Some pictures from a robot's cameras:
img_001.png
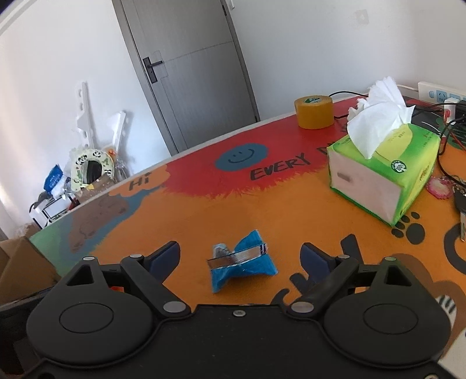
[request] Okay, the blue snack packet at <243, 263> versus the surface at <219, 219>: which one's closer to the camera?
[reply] The blue snack packet at <243, 263> is closer.
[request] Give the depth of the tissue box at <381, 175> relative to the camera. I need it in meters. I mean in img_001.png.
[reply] 0.161m or so.
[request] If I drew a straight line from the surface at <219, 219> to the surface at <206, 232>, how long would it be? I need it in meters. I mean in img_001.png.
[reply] Roughly 0.022m in a straight line.
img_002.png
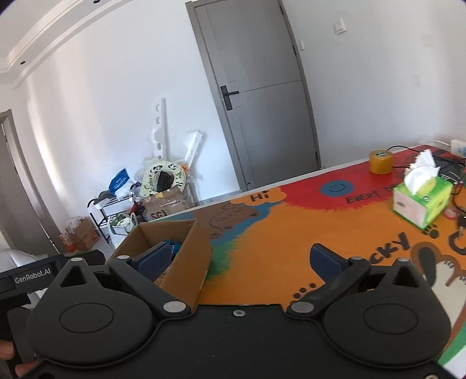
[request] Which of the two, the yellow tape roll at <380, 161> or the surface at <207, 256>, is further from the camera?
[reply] The yellow tape roll at <380, 161> lies farther out.
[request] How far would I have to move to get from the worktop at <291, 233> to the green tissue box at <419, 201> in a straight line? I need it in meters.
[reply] 0.272m
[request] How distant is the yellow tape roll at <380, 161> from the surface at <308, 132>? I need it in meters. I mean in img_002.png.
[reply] About 1.560m apart.
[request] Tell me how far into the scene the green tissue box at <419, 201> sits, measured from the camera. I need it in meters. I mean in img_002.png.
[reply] Estimated at 0.299m.
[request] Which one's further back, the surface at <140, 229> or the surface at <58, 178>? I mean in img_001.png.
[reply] The surface at <58, 178> is the more distant one.
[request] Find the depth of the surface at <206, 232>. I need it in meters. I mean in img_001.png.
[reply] Approximately 0.250m.
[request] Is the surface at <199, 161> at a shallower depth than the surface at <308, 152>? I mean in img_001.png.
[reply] No.
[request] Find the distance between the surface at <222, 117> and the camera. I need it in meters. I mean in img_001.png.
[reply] The camera is 1.813m from the surface at <222, 117>.
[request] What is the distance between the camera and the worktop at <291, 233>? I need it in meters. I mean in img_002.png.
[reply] 0.438m or so.
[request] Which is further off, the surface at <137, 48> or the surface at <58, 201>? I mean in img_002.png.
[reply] That's the surface at <58, 201>.
